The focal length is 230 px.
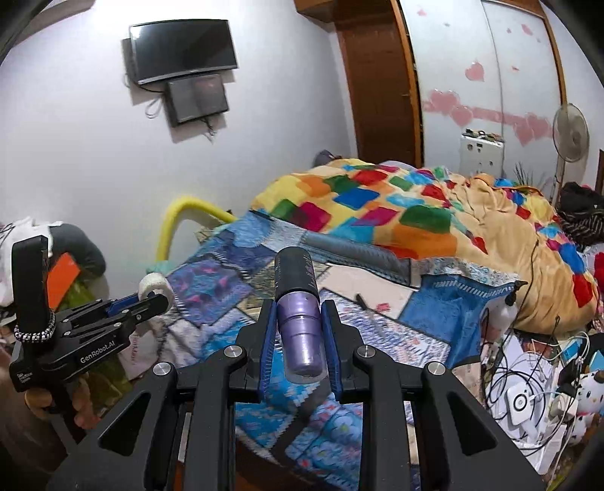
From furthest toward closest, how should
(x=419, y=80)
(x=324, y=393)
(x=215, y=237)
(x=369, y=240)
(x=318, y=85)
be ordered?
1. (x=318, y=85)
2. (x=419, y=80)
3. (x=215, y=237)
4. (x=369, y=240)
5. (x=324, y=393)

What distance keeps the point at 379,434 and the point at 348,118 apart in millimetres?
3138

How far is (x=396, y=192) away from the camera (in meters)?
0.868

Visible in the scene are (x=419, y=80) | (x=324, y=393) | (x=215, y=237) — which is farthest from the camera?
(x=419, y=80)

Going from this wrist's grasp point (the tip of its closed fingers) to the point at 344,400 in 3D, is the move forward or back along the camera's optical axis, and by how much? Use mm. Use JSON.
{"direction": "back", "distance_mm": 65}

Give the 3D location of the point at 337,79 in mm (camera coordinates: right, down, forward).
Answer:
(526, -2101, 2265)

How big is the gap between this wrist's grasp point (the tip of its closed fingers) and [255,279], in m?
0.511

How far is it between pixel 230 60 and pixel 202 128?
1.720 feet

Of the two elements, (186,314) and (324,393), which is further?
(186,314)

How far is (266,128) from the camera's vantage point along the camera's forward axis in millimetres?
1655

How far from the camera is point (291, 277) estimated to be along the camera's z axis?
0.444 feet

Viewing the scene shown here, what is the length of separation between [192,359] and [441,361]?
1.723ft

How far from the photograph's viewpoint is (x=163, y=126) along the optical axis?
103.3cm

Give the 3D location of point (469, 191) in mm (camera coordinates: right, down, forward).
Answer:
(793, -269, 819)

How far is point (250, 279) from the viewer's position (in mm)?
631

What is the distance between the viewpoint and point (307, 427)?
0.315 metres

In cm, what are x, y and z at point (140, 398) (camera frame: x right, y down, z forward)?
(-4.7, 4.5, 4.8)

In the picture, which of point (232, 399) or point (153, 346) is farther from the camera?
point (153, 346)

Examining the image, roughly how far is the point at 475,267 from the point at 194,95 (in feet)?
4.932

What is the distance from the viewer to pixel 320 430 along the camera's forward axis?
0.971 feet

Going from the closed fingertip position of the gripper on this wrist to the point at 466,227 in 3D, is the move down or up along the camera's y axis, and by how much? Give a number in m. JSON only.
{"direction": "up", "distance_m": 0.107}

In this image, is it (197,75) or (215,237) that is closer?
(215,237)

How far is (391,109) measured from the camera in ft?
7.179

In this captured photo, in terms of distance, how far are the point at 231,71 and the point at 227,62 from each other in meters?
0.134

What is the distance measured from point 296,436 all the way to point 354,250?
0.493 meters

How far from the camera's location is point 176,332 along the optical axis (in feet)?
1.565

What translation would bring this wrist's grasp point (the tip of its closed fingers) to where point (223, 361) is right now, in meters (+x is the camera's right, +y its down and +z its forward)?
(-0.025, 0.001, -0.059)
